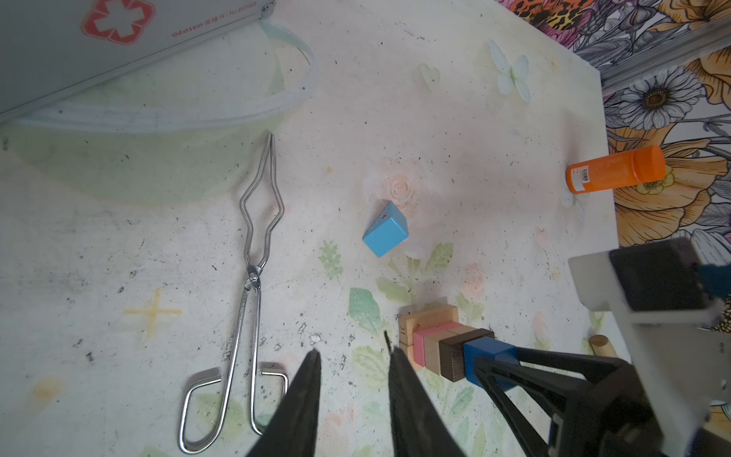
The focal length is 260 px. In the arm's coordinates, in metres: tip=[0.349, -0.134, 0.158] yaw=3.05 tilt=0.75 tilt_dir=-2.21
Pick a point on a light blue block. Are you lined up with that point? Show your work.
Light blue block: pixel (387, 232)
Spot straight below the gripper: (280, 307)
Offset right in the image ≈ 0.099 m
Offset up in the image ≈ 0.064 m
Image right, in the arm's axes = (cos(yaw), sin(yaw)) = (cos(3.05), sin(3.05)) = (-0.996, 0.091)
Image up, in the arm's axes = (-sin(yaw), cos(yaw)) = (-0.091, -0.996)
Move = offset right × image right + offset up × image up = 0.099 × (-0.996, 0.091) + 0.064 × (-0.091, -0.996) = (-0.104, -0.055) m
Goal = tip + move = (0.349, -0.134) + (-0.104, -0.055) = (0.245, -0.189) m
Distance to move = √((-0.104)² + (-0.055)²) = 0.118 m
Lined up (within 0.02 m)? 0.118 ≥ 0.02, so no
